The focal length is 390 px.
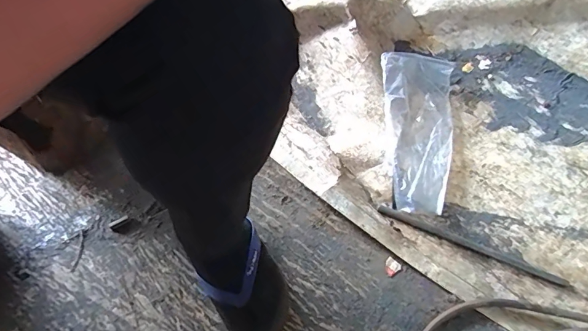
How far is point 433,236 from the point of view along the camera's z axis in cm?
62.4

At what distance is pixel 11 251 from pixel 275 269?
1.344 ft

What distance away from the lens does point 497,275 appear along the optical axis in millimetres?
600

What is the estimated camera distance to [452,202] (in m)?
0.657

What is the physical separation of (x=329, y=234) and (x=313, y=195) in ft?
0.225

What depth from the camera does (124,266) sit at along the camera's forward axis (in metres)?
0.612

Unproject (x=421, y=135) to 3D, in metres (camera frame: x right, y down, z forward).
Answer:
(0.223, -0.053, 0.683)

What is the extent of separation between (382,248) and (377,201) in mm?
78

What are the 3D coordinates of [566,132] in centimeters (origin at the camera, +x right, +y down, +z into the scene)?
(49.0, -5.9, 69.5)

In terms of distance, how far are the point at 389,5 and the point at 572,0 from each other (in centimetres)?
33.8

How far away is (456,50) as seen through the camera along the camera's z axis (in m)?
0.774

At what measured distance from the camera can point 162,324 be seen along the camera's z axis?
1.901ft

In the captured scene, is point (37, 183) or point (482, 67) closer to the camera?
point (37, 183)

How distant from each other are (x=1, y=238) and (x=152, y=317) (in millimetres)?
278

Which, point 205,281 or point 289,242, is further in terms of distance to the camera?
point 289,242

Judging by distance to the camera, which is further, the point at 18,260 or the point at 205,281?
the point at 18,260

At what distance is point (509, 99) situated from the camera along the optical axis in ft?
2.386

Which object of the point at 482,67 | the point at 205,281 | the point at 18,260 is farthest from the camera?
the point at 482,67

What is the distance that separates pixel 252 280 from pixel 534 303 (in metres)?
0.417

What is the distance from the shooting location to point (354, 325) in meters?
0.579

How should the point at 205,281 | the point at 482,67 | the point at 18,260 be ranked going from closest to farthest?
the point at 205,281, the point at 18,260, the point at 482,67

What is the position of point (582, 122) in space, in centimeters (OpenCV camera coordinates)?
(52.2, -7.7, 69.9)

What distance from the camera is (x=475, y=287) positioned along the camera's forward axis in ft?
1.947
